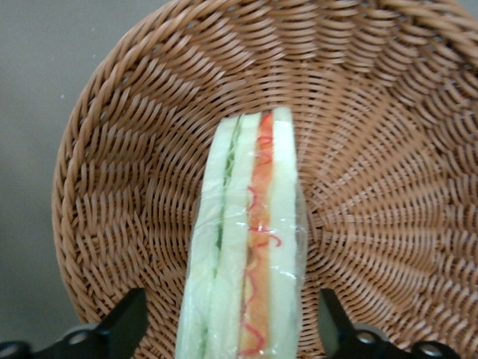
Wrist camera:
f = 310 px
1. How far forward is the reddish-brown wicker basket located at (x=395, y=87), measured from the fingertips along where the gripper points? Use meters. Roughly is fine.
0.05 meters
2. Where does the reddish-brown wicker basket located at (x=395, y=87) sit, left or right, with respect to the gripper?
Right
